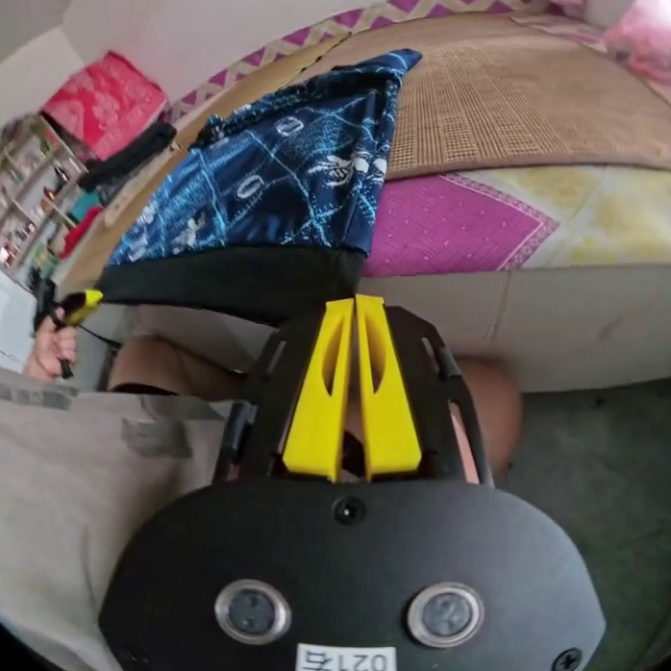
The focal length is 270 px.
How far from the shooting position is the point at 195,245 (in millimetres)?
611

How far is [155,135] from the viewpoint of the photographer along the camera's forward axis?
120.3cm

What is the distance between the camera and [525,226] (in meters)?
0.326

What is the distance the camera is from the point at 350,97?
2.159 feet

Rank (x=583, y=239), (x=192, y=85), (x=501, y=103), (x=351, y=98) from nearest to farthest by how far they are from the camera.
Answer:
(x=583, y=239)
(x=501, y=103)
(x=351, y=98)
(x=192, y=85)

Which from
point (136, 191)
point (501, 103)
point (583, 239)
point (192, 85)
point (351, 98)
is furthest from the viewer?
point (192, 85)

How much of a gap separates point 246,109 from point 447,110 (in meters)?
0.804

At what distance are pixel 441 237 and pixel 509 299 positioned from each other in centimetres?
15.3

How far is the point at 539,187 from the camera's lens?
1.089 feet

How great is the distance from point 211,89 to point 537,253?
16.249 feet

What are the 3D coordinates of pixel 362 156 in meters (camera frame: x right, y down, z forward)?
(0.053, -0.371, 0.480)

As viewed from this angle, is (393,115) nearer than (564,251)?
No

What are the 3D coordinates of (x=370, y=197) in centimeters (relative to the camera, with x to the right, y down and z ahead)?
(6.1, -24.6, 44.0)

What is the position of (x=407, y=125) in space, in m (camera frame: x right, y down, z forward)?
(0.176, -0.528, 0.535)

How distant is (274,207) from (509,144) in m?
0.524

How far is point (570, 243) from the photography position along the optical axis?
11.26 inches

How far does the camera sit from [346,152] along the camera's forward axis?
521mm

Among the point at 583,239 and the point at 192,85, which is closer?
the point at 583,239

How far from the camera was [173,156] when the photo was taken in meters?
1.310

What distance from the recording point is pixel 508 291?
371 millimetres

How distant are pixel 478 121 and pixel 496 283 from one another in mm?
433

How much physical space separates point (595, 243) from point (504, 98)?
0.529 meters

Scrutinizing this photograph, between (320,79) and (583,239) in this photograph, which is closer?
(583,239)
